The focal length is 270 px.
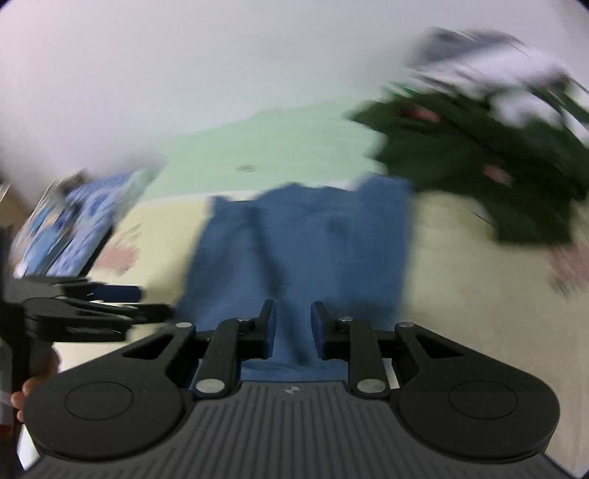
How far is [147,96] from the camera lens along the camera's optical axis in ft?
1.640

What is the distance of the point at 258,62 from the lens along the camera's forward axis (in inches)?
16.28

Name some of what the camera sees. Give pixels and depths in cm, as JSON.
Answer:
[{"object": "blue patterned cloth", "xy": [77, 228], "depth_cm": 50.1}, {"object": "blue sweater", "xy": [306, 243], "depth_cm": 24.1}]

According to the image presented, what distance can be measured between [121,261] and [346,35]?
489mm

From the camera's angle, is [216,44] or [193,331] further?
[216,44]

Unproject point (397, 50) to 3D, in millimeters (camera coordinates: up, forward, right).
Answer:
(307, 338, 166)

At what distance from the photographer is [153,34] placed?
14.75 inches

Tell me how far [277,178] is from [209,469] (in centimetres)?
34.2

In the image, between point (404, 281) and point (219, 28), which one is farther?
point (219, 28)

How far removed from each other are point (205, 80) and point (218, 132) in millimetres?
114

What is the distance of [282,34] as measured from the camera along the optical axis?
363 millimetres

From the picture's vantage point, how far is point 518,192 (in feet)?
0.642

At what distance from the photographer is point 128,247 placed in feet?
1.163

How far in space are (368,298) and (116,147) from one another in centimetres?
79.7

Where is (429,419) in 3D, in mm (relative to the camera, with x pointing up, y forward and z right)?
(-36, 42, 27)

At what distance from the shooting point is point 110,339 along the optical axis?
15.3 centimetres

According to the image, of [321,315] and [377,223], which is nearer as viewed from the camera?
[321,315]

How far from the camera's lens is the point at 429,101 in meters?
0.261
